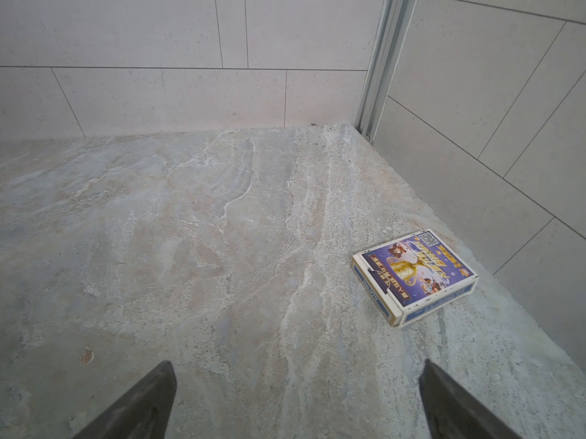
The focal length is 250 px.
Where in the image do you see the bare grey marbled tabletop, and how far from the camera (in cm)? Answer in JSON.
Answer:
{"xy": [182, 227], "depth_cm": 24.9}

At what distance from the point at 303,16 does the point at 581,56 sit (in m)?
0.32

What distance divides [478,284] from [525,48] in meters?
0.20

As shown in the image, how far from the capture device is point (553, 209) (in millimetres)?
208

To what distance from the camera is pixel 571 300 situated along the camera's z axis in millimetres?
195

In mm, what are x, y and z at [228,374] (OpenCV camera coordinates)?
(-42, 95, 157)

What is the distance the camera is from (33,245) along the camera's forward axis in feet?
0.73

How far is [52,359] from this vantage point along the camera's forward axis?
158 mm

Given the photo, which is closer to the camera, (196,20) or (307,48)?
(196,20)

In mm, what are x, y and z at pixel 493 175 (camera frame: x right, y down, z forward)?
(207, -41, 254)

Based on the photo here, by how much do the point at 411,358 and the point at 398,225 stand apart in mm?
138

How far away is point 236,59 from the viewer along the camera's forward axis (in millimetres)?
376

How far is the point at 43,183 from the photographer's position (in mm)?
286

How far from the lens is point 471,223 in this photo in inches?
10.94

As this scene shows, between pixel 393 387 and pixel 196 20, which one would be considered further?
pixel 196 20

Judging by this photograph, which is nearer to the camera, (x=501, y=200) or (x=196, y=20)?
(x=501, y=200)

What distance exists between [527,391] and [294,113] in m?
0.44

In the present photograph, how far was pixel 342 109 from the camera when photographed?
46.3cm
